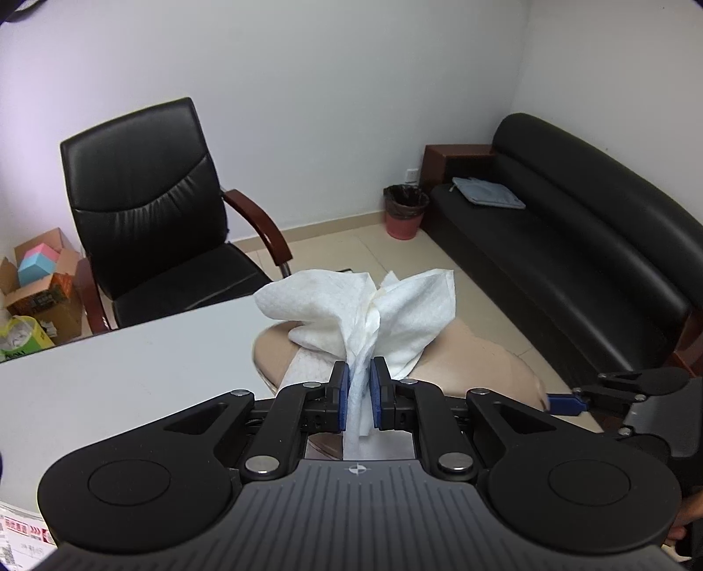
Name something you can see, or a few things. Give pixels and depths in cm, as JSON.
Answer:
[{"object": "black sofa", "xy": [593, 264], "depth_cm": 137.1}, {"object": "pale grey desk", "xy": [132, 365], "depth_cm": 40.6}, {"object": "red waste bin", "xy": [404, 215], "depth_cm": 183.9}, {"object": "beige electric kettle", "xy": [475, 365], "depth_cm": 18.2}, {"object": "black office chair", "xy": [150, 211], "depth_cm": 85.4}, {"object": "bunched white paper towel", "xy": [365, 308], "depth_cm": 16.0}]

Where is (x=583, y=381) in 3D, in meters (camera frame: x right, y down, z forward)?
(0.983, 0.399, 1.177)

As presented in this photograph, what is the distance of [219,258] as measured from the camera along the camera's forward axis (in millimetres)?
1039

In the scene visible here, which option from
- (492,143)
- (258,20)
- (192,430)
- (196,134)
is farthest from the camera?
(492,143)

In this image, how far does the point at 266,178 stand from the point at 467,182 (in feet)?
3.548

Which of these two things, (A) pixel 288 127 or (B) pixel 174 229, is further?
(A) pixel 288 127

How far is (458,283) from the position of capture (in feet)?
5.662

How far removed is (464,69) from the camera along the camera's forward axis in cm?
155.7

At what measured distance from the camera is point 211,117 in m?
1.226

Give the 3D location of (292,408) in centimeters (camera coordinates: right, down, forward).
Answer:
(-1.9, 3.3, 8.9)

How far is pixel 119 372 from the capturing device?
15.45 inches

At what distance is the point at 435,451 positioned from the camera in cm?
6.6

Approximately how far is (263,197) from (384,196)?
2.264 ft

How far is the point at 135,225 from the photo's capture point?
0.830 meters

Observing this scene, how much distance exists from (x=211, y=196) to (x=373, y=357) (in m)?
0.997

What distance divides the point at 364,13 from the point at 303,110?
0.590 meters

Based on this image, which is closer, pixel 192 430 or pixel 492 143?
pixel 192 430

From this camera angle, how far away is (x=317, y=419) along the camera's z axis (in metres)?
0.098
